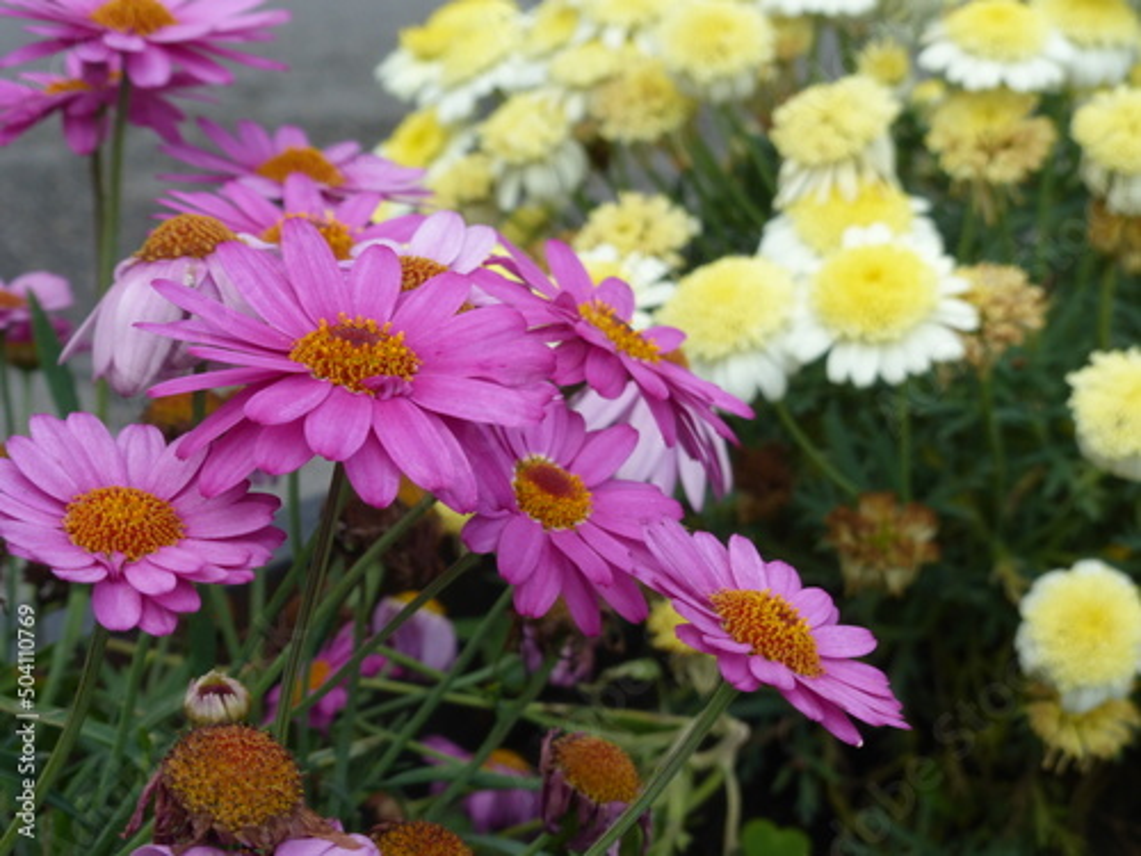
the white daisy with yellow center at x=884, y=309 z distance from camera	22.5 in
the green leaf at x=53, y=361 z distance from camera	19.6 in
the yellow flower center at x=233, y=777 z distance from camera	13.9 in
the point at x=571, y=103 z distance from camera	28.6 in
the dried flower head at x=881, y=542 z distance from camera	23.2 in
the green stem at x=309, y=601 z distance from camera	14.8 in
